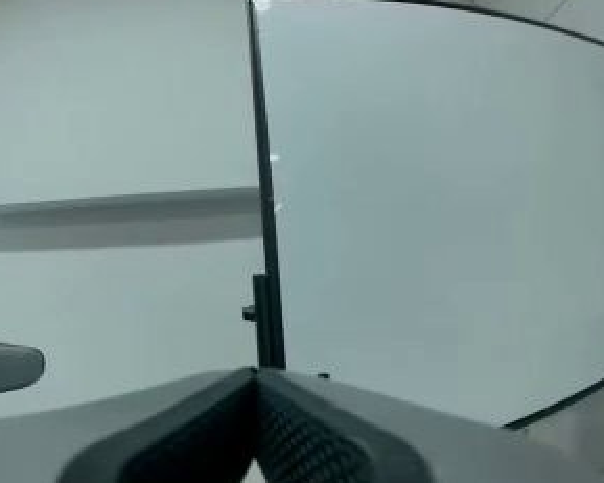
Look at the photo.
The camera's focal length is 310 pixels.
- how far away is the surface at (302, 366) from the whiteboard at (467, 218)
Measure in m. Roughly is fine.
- Approximately 0.37 metres
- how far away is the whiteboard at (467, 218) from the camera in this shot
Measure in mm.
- Approximately 537 millimetres
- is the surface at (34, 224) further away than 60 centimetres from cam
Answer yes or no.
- Yes
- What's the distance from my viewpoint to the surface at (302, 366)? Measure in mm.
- Approximately 454 millimetres
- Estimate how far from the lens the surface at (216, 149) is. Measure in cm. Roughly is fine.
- Approximately 105 centimetres
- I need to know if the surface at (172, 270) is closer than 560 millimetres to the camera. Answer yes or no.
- No
